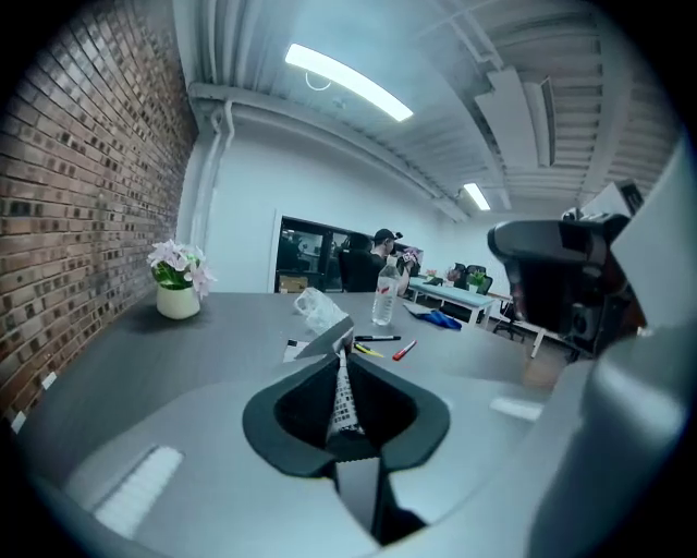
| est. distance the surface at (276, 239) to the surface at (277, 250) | 0.15 meters |
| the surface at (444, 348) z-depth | 0.41 meters |
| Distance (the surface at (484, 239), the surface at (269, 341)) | 4.68 meters |
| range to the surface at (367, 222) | 2.81 meters |
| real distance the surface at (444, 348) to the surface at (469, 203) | 4.54 meters |
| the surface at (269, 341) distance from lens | 0.34 meters |
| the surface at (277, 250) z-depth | 2.18 meters |
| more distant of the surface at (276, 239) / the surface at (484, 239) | the surface at (484, 239) |
